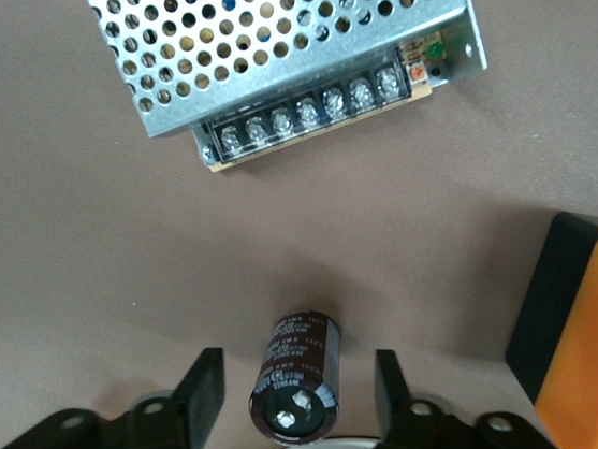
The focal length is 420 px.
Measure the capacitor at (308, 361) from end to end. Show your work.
Real size ≈ 5.1 cm
Opposite edges: (280, 444), (325, 316)
Apparent size = √((325 − 280)² + (444 − 316)²) = 136 px
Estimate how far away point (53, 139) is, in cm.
16.2
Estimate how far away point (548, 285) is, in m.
0.156
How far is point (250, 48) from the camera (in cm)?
11.1
